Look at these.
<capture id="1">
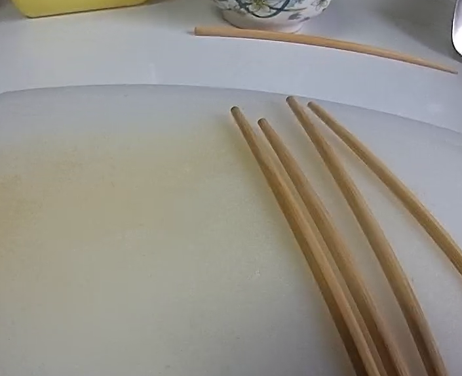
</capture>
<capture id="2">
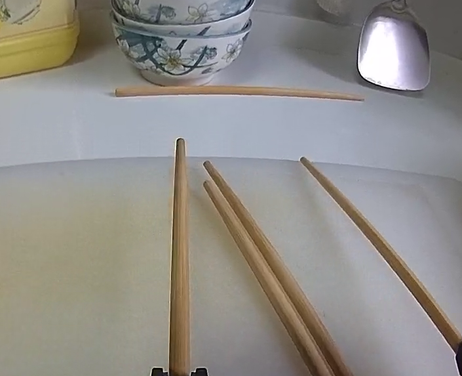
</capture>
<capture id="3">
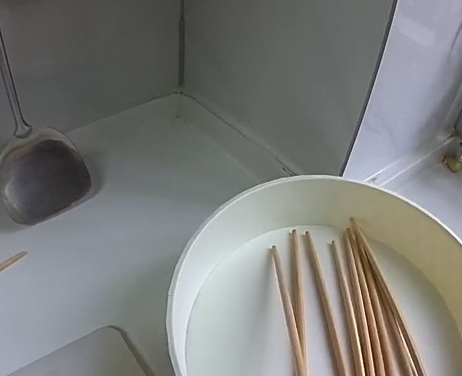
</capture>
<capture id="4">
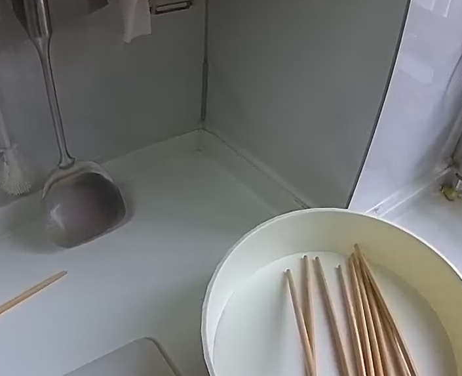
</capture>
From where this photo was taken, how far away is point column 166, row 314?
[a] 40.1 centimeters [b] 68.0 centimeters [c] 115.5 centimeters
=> a
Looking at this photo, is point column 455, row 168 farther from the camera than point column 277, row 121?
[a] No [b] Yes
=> b
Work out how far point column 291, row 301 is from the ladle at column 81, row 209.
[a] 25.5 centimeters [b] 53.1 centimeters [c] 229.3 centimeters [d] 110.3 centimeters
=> a
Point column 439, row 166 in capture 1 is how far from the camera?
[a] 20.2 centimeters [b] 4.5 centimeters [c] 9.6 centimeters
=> a
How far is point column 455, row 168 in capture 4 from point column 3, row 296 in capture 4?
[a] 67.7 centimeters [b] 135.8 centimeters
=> a
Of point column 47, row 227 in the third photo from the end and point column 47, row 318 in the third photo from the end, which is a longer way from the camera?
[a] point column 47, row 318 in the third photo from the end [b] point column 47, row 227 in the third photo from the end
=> b
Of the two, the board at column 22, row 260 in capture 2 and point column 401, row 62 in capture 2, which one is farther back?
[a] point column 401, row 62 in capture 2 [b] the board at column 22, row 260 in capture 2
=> a
